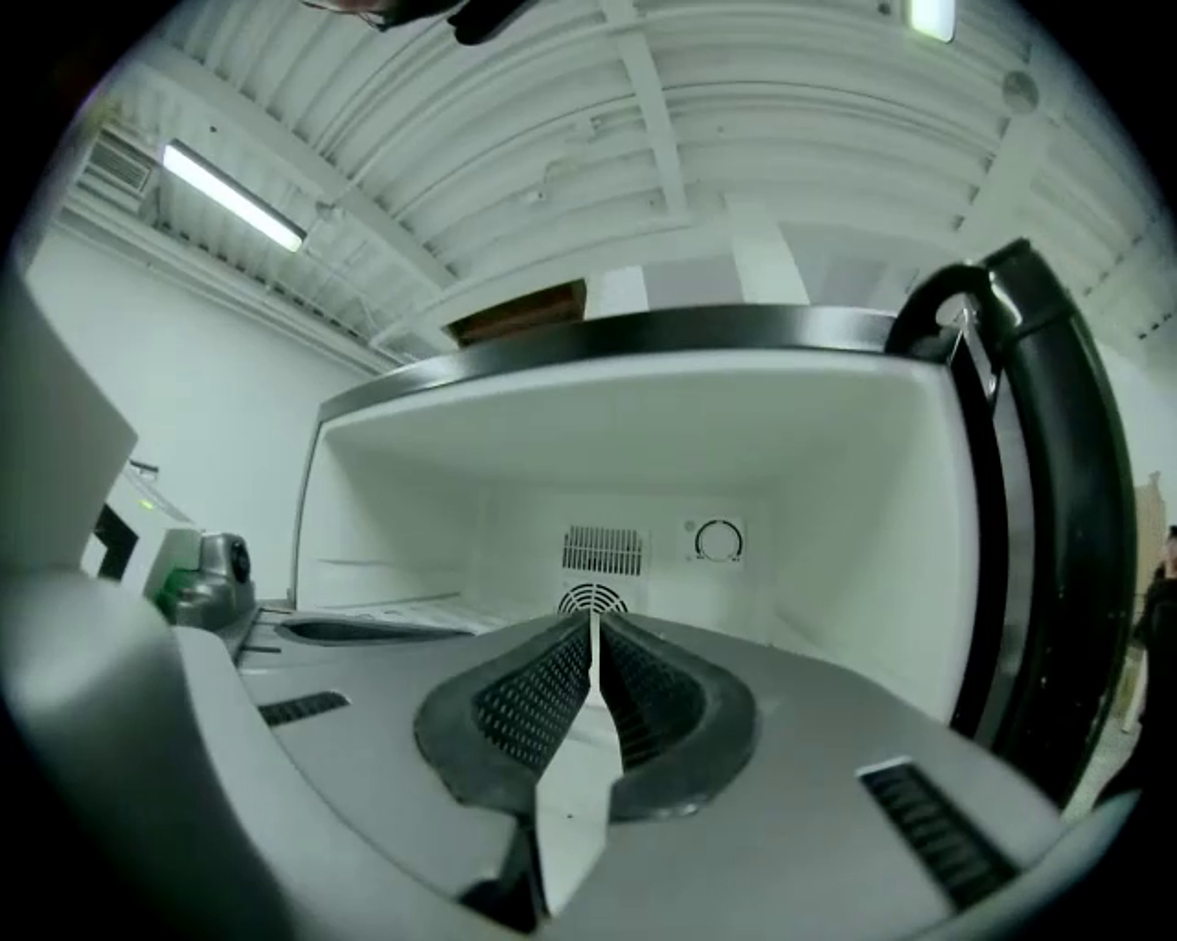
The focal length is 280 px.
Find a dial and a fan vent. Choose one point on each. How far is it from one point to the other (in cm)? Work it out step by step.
Dial: pixel (718, 543), depth ≈ 29.8 cm
Fan vent: pixel (593, 554), depth ≈ 34.4 cm
Difference across the image ≈ 14.5 cm
Depth difference = 34.4 - 29.8 = 4.6 cm
Straight-line distance = √(difference across the image² + depth difference²) = √(14.5² + 4.6²) = 15.2 cm
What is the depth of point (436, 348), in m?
2.694
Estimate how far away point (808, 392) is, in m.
0.095
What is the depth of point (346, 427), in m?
0.188
